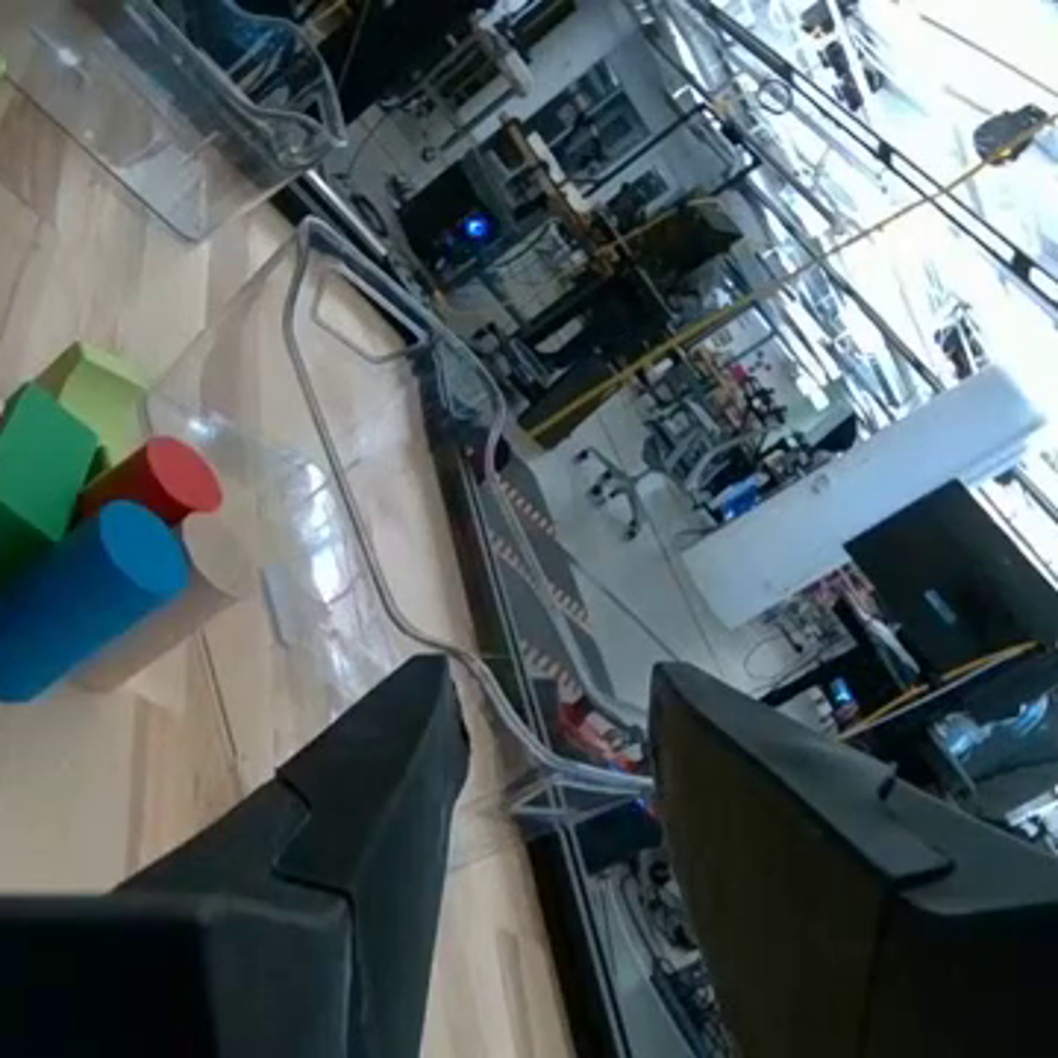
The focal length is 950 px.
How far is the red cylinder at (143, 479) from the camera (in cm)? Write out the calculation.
Physical size ≈ 3.6 cm
Opposite edges: (97, 477), (217, 484)
Size in pixels = sqrt((217 - 97)^2 + (484 - 477)^2) = 120 px
Distance = focal length * physical size / size in pixels = 950 * 3.6 / 120 = 28.5 cm
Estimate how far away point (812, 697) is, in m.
3.408
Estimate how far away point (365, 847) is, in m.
0.064
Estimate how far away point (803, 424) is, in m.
4.461
